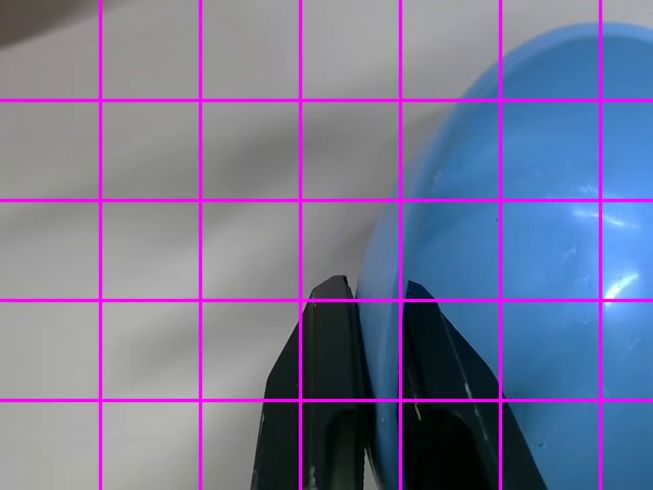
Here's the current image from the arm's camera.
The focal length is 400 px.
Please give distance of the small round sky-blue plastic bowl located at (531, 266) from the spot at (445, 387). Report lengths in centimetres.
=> 8.2
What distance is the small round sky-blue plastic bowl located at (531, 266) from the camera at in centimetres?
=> 12.6
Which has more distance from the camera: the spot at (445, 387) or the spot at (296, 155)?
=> spot at (296, 155)
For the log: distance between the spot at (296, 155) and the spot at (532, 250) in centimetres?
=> 8.3
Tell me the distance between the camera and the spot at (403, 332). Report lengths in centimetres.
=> 6.9
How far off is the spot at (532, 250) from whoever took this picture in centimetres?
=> 12.6
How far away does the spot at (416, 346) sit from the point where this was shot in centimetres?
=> 6.6
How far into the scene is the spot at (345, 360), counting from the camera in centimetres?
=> 6.3
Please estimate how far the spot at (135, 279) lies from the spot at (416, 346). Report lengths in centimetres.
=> 8.9
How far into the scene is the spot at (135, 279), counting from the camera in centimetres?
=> 11.9
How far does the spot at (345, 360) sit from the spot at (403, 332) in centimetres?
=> 1.2
